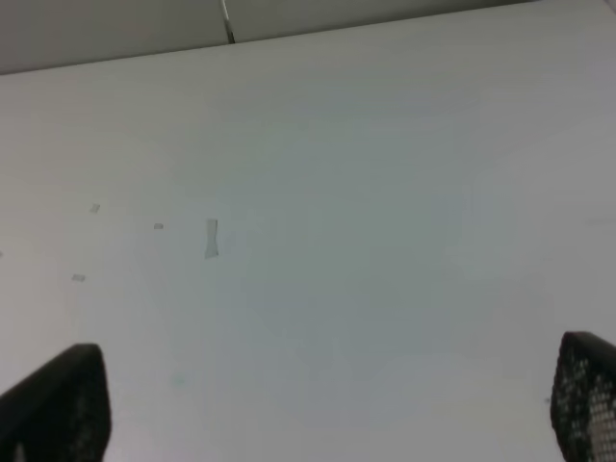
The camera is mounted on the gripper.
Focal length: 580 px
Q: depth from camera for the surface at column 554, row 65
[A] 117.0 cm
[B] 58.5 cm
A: [B] 58.5 cm
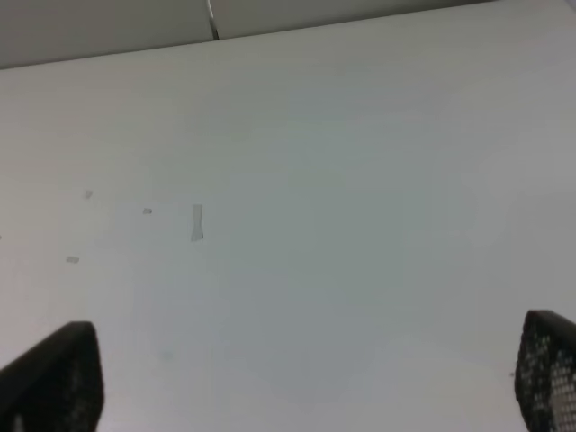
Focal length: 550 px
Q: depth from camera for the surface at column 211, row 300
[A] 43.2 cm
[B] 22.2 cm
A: [A] 43.2 cm
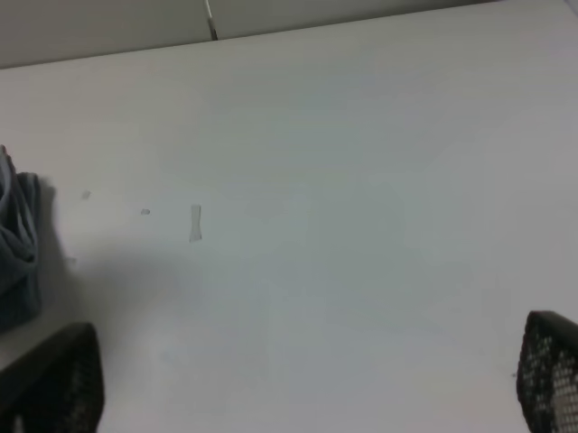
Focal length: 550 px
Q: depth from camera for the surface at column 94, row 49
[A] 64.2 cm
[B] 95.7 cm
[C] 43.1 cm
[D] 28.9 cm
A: [A] 64.2 cm
